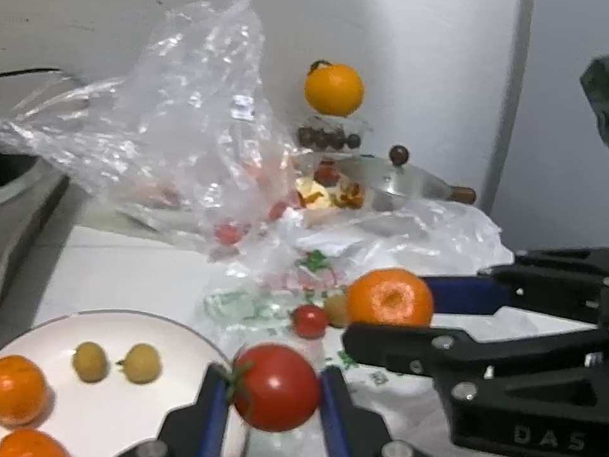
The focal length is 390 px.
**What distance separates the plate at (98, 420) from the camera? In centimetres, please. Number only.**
21.5

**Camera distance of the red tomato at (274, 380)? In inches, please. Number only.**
4.2

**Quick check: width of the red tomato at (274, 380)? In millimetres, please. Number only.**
25

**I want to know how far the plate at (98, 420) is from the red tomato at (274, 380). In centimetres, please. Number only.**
16.3

